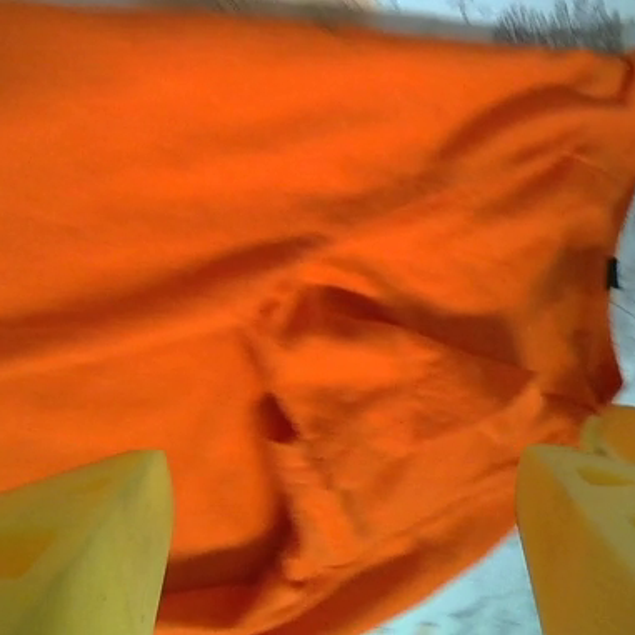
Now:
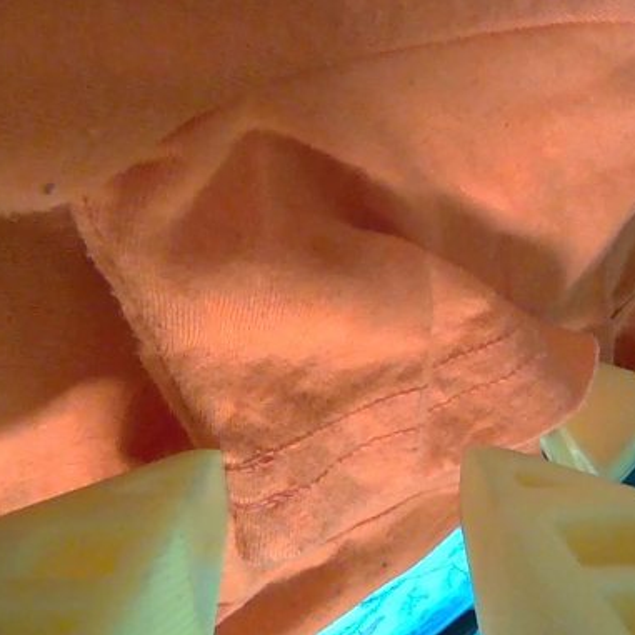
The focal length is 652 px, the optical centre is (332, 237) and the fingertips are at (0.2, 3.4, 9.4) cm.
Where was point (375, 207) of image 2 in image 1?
[367, 308]
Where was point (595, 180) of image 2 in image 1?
[497, 266]
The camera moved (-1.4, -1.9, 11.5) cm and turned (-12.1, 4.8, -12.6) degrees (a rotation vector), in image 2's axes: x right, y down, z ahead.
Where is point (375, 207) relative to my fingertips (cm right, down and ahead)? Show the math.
In image 1: (367, 308)
Lens distortion: small
With the camera's turn undone = (367, 308) rotated by (12.1, -4.8, 12.6) degrees = (311, 171)
Shift in x = 311 - 375 = -64 px
Pixels from centre = 311 - 332 = -21 px
Depth = (focal length * move right - pixels from centre * move ahead) / shift = (652 * (-1.4) - (-21) * 11.5) / (-64) = (-912.8 - (-241.5)) / (-64) = -671.3 / (-64) = 10.5 cm
Right of the camera = (x - centre x) * depth / focal length = (375 - 332) * 10.5 / 652 = 0.7 cm
Down from the camera = (y - centre y) * depth / focal length = (207 - 237) * 10.5 / 652 = -0.5 cm
Offset = (right, down, depth) - fingertips = (0.7, -0.5, 10.5) - (0.2, 3.4, 9.4) = (0.5, -3.9, 1.1) cm
Between the fingers? no
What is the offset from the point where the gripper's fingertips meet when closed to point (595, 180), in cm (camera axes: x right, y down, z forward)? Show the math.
In image 1: (497, 266)
Lens distortion: small
With the camera's turn undone = (497, 266) rotated by (12.1, -4.8, 12.6) degrees = (446, 158)
Shift in x = 446 - 595 = -149 px
Pixels from centre = 446 - 332 = 114 px
Depth = (focal length * move right - pixels from centre * move ahead) / shift = (652 * (-1.4) - 114 * 11.5) / (-149) = (-912.8 - 1311) / (-149) = -2223.8 / (-149) = 14.9 cm
Right of the camera = (x - centre x) * depth / focal length = (595 - 332) * 14.9 / 652 = 6.0 cm
Down from the camera = (y - centre y) * depth / focal length = (180 - 237) * 14.9 / 652 = -1.3 cm
Offset = (right, down, depth) - fingertips = (6.0, -1.3, 14.9) - (0.2, 3.4, 9.4) = (5.8, -4.7, 5.5) cm
Between the fingers? no
